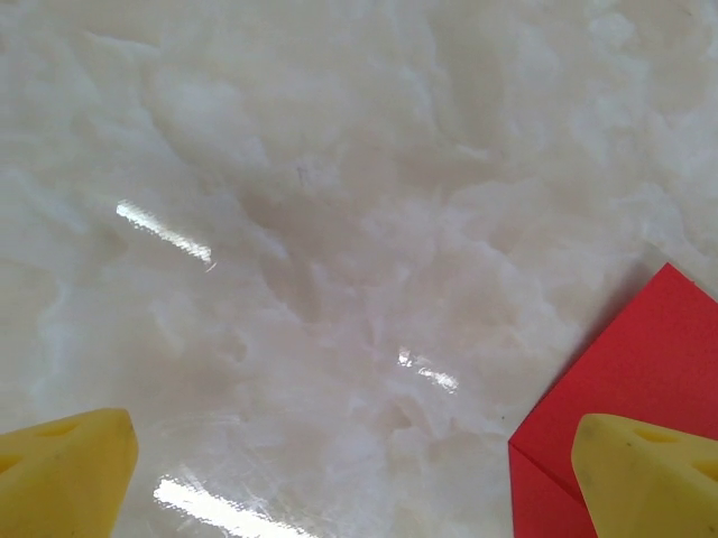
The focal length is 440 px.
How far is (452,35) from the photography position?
17.0 cm

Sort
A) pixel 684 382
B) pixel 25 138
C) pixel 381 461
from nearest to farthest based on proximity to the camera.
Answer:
pixel 25 138 → pixel 381 461 → pixel 684 382

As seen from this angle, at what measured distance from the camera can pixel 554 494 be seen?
18.6cm

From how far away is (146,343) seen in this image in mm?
151

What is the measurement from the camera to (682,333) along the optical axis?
0.194 m

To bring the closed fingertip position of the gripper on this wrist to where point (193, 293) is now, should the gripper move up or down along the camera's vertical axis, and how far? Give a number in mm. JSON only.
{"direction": "up", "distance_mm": 27}

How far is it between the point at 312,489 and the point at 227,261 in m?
0.090

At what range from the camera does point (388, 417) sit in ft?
0.556

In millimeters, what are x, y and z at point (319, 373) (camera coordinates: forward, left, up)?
(163, 12, -37)

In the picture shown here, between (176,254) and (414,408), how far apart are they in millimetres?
105

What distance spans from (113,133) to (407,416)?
14.6 cm

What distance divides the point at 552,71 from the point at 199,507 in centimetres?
21.6

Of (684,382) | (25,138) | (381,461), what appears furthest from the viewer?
(684,382)

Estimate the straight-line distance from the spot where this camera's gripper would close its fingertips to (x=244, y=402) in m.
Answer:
0.077

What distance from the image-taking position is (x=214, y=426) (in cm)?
15.6

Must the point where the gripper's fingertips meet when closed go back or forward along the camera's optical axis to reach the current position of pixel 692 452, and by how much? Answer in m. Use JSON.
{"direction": "back", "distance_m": 0.021}

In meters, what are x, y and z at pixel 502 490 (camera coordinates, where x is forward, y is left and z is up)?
(0.181, -0.062, -0.090)

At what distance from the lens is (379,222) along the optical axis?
0.166 metres

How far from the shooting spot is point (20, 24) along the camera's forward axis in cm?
14.0

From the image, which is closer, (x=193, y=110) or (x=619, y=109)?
(x=193, y=110)

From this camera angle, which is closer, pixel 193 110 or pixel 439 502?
pixel 193 110

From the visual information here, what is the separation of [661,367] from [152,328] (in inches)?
8.32

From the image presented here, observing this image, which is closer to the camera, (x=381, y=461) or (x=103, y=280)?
(x=103, y=280)

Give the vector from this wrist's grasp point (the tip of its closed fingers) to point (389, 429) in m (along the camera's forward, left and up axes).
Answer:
(0.076, -0.014, -0.026)

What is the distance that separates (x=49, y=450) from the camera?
7.3 cm

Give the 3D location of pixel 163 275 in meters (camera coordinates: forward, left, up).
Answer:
(0.151, 0.065, -0.001)

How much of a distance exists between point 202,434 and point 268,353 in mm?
36
